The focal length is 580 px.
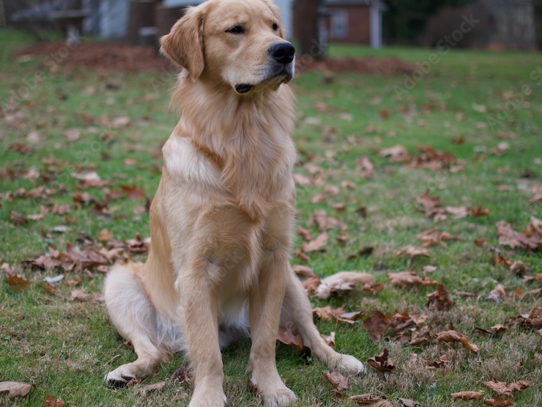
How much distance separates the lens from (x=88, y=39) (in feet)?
72.5

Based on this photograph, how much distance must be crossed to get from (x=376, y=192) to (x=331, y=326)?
2.75 meters

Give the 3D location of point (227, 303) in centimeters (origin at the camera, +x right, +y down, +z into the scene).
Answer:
(-23, 53, 308)

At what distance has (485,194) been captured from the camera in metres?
5.88

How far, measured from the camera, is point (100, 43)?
1957 cm

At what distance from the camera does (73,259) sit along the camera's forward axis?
408 centimetres

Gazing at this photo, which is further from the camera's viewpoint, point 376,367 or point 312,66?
point 312,66

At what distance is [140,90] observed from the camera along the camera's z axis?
36.9 feet

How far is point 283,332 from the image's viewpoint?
322cm

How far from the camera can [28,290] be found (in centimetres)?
360

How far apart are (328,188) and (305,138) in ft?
7.98

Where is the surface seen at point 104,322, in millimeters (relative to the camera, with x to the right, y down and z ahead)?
(-969, 690, 3349)

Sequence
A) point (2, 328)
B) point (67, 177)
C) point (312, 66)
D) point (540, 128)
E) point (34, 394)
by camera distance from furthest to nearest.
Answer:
point (312, 66) > point (540, 128) > point (67, 177) > point (2, 328) > point (34, 394)

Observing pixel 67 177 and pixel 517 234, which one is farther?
pixel 67 177

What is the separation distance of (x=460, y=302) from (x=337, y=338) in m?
0.92

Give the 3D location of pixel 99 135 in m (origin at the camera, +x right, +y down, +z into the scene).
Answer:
(-2.37, -0.94, 7.91)

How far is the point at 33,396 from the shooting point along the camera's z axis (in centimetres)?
255

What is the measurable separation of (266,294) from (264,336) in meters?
0.20

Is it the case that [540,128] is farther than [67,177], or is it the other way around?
[540,128]

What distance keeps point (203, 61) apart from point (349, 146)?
5073 millimetres

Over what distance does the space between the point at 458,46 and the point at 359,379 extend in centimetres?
3544

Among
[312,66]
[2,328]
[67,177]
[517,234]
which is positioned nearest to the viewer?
[2,328]

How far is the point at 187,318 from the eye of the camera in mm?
2747
